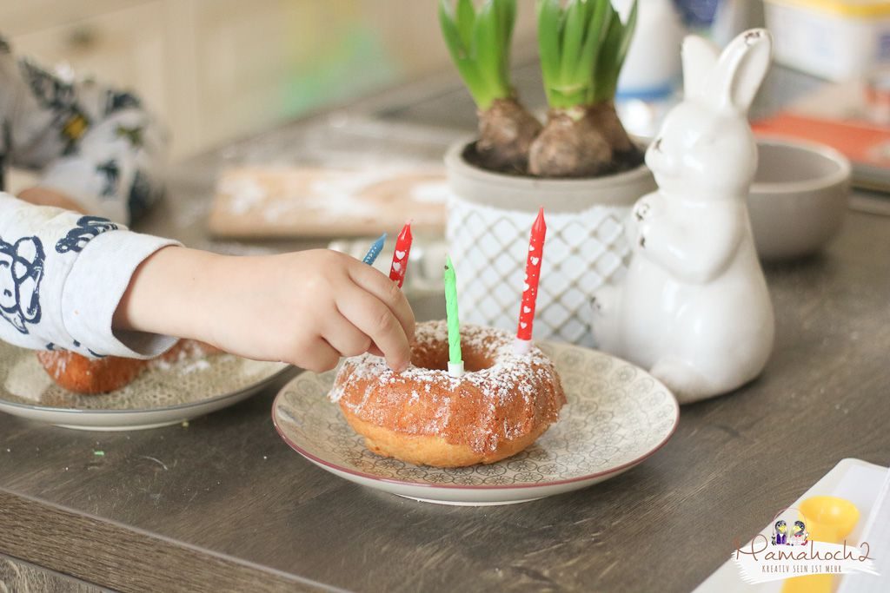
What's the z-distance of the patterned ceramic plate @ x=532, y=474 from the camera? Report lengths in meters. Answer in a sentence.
The patterned ceramic plate @ x=532, y=474 sits 0.763 m from the camera.
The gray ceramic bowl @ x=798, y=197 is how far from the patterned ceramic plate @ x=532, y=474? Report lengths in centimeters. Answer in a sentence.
The 3D distance between the patterned ceramic plate @ x=532, y=474 and the gray ceramic bowl @ x=798, y=197 comes to 34.3 cm.
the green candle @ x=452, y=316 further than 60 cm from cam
yes
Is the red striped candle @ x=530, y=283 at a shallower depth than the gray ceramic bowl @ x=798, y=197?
yes
